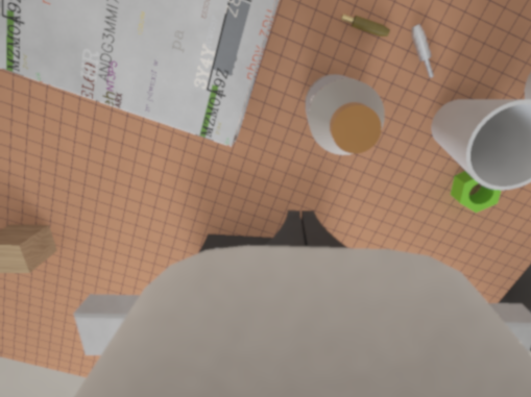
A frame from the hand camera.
How far is the fingertip position from the surface at (25, 88)? Tell me briefly. -> My estimate: 32.5 cm.
Which direction, up or down in its own view, must the hand go to point right at the plug at (421, 47)? Tell me briefly. -> Up, as the camera sees it.
how far do the fingers have to go forward to get to the block at (25, 247)
Tell me briefly. -> Looks like 16.7 cm.
What is the projected distance from the fingertips to the bottle at (348, 119) along the approach direction? Tell me briefly. -> 8.1 cm forward.
Which side would I find the cup on relative to my fingers, left or right? Tell me briefly. -> For the cup, it's right.
Measure how far the nut is from the gripper's fingertips. Tell me briefly. -> approx 28.0 cm
Give the end-effector-frame move to the plug at (366, 25), all three parts. Tell me briefly. -> I'd say 6.2 cm right, 8.3 cm up and 18.4 cm forward.
